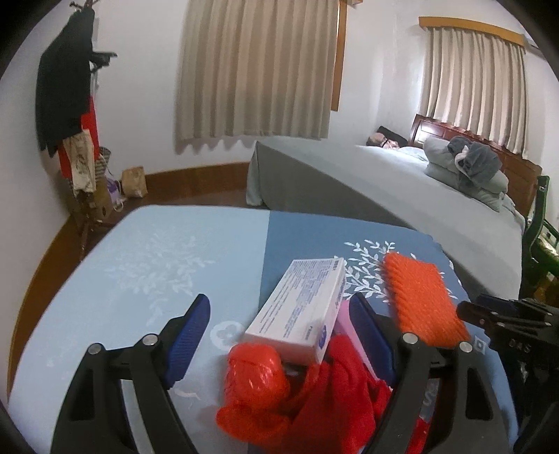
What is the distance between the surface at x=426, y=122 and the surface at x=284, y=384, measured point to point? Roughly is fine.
3.0m
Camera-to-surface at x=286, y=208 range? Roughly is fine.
1.3m
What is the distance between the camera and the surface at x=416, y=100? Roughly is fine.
1.9m
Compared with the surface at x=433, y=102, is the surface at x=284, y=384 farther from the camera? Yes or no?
No
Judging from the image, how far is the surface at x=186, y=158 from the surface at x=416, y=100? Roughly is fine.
2.8m
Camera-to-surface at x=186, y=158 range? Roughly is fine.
1.7m
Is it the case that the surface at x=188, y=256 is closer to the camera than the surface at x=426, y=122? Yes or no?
Yes
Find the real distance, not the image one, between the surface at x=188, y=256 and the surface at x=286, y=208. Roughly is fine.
1.0m
